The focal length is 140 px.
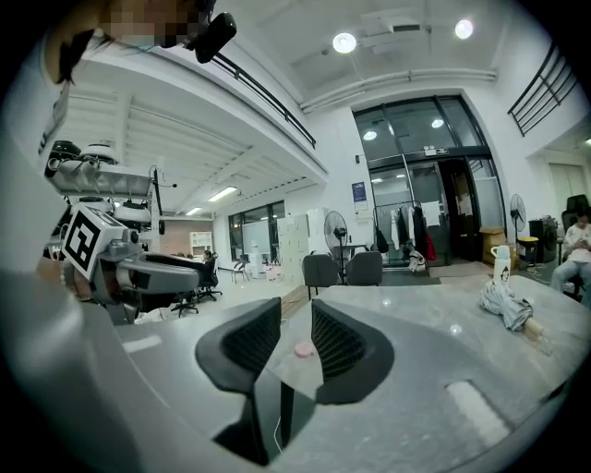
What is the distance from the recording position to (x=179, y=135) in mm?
1399

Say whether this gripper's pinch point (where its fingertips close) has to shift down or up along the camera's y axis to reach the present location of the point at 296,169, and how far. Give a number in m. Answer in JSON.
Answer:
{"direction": "up", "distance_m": 1.232}

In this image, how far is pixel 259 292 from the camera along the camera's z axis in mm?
3133

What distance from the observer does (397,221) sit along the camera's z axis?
240.3 cm

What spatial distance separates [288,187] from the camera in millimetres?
3827

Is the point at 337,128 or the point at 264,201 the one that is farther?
the point at 264,201

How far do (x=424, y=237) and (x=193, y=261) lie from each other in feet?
10.677

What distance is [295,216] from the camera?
11.115 ft

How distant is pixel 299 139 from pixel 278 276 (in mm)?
3375

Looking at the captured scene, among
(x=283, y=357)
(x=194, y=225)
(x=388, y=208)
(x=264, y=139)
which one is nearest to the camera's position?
(x=283, y=357)

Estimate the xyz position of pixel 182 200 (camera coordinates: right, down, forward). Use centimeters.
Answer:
(-358.3, -96.1, 363.0)

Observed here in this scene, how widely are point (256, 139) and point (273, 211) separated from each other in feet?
10.161

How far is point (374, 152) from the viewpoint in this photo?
2961 mm

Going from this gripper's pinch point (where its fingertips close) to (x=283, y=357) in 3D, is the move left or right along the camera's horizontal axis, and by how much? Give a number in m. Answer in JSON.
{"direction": "left", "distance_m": 0.025}

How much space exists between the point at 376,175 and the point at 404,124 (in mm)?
1664

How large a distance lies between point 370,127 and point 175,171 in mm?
4767

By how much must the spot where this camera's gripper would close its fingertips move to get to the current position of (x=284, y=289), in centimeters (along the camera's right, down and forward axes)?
(-25.2, 135.6, 304.1)

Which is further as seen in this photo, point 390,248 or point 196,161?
point 390,248

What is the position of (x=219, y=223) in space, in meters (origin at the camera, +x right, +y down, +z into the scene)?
(-3.053, -0.292, 5.141)

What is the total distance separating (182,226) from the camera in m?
4.290

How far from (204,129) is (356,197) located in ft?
10.252

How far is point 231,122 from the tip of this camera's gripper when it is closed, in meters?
1.840

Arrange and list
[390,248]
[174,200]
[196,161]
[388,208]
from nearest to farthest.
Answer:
[196,161] < [388,208] < [390,248] < [174,200]

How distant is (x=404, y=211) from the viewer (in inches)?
92.05

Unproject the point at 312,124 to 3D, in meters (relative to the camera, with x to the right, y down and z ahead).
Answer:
(0.485, -3.067, 3.431)

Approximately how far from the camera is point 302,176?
350.8cm

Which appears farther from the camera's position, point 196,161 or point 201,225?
point 201,225
